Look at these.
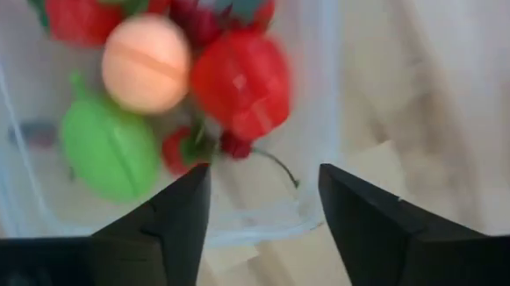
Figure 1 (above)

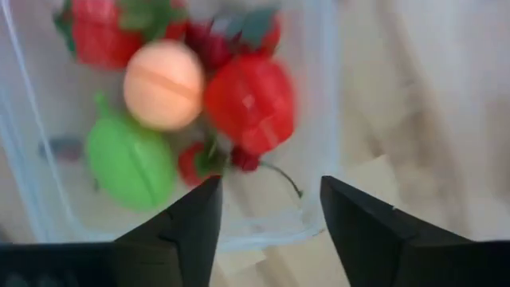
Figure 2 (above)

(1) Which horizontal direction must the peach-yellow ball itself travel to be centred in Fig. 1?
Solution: right
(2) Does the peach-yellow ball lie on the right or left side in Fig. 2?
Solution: left
